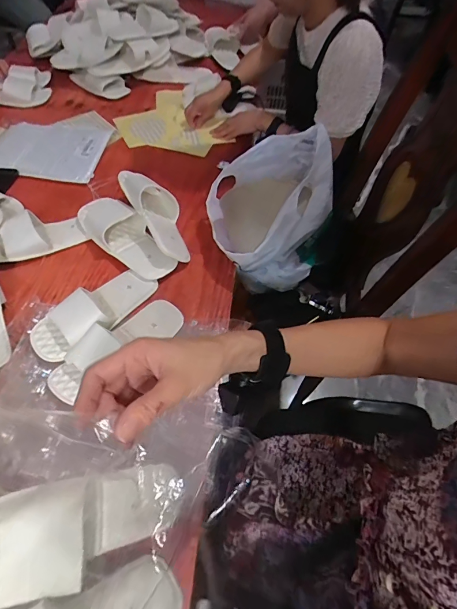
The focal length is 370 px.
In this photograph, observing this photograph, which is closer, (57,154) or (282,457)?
(282,457)

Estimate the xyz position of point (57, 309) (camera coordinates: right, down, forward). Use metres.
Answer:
(-0.305, 0.009, 0.659)

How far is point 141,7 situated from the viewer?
1.270 meters

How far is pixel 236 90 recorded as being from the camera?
1186 millimetres

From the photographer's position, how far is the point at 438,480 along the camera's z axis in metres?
0.276

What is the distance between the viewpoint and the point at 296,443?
60.7 centimetres

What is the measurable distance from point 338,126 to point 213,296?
20.24 inches

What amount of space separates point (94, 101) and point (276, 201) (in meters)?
0.919

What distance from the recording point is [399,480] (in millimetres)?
328

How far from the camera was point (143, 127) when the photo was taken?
3.824ft

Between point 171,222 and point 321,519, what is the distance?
2.111 ft

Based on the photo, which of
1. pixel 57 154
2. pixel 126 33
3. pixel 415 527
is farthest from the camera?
pixel 126 33

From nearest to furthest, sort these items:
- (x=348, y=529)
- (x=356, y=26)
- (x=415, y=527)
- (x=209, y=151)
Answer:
(x=415, y=527), (x=348, y=529), (x=356, y=26), (x=209, y=151)

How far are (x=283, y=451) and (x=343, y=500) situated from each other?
136 millimetres

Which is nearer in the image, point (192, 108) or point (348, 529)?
point (348, 529)

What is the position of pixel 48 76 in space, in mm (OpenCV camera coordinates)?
(-649, -824, 1331)

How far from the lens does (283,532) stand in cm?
46.2

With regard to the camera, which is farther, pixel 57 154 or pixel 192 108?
pixel 192 108

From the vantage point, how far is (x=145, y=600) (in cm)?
44.7

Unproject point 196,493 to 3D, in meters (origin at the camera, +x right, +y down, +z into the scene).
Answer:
(-0.046, 0.272, 0.529)

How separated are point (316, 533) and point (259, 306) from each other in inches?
19.41

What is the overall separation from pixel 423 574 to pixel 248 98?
1.339 metres

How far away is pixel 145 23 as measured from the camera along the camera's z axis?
1274mm
